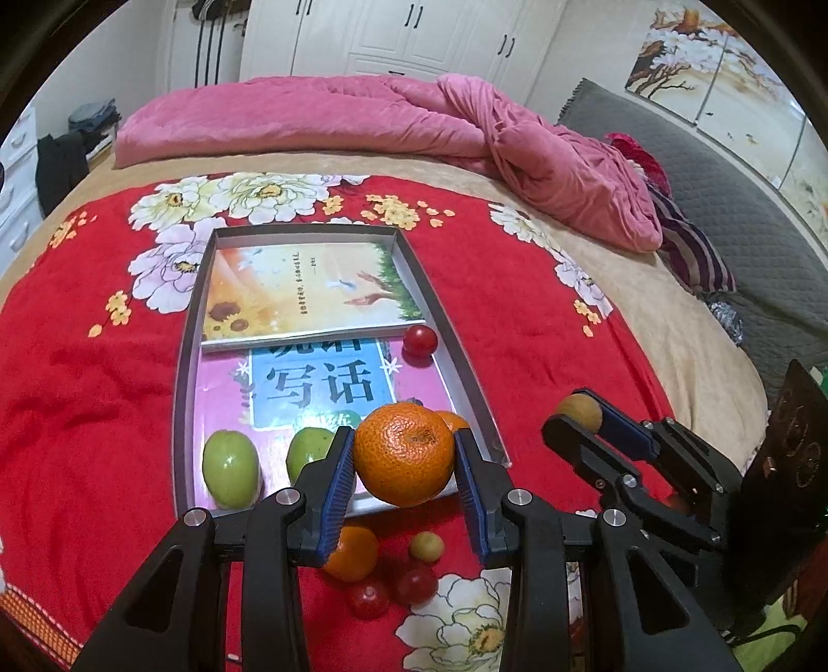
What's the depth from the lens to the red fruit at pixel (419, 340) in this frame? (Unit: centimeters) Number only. 27.7
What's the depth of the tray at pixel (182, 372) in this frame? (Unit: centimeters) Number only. 19.2
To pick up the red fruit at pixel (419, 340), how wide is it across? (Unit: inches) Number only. 1.2
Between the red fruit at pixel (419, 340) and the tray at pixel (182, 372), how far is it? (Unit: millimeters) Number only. 196
